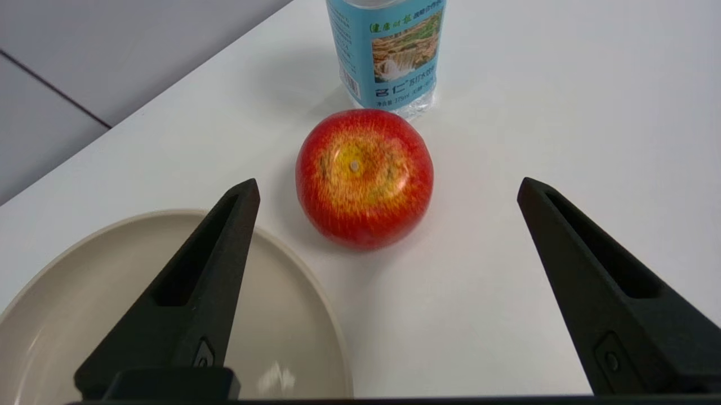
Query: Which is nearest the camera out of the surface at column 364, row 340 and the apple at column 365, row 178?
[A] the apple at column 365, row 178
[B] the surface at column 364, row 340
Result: A
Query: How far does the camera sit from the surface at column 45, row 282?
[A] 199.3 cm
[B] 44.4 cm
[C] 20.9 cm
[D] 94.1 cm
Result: C
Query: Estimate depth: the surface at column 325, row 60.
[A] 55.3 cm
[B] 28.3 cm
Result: B
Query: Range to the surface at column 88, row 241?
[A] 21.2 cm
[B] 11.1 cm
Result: A
